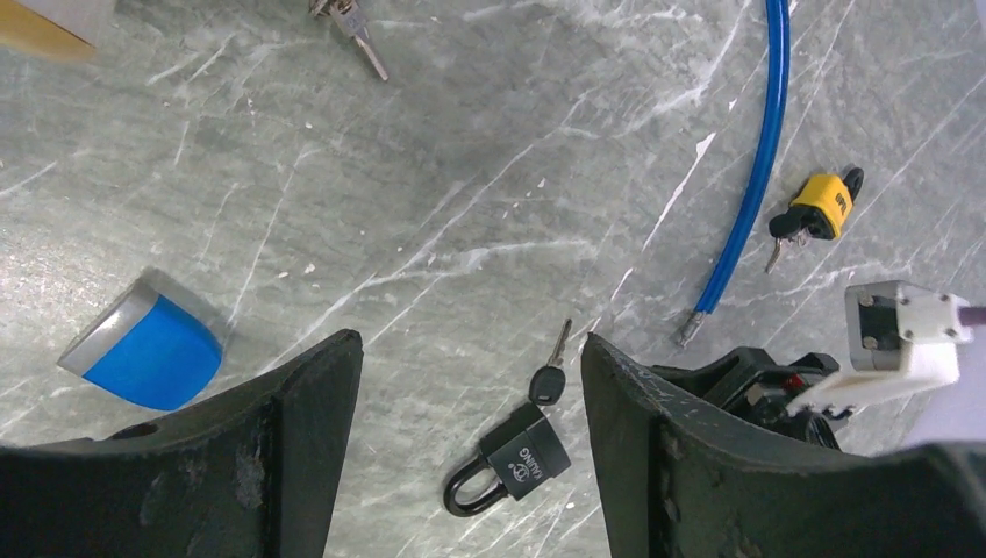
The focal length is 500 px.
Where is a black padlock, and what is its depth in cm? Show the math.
Pixel: (522, 450)
Edge pixels: (444, 503), (554, 431)
Size in the image = √((554 - 444)² + (503 - 431)²) = 131 px
Actual size ≈ 8.9 cm
Depth = focal length × actual size / size in the image = 500 × 8.9 / 131 = 34.0 cm
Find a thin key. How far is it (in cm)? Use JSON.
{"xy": [556, 360], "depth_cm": 35.6}
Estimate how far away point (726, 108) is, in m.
0.36
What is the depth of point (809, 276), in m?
0.46
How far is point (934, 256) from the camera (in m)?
0.56
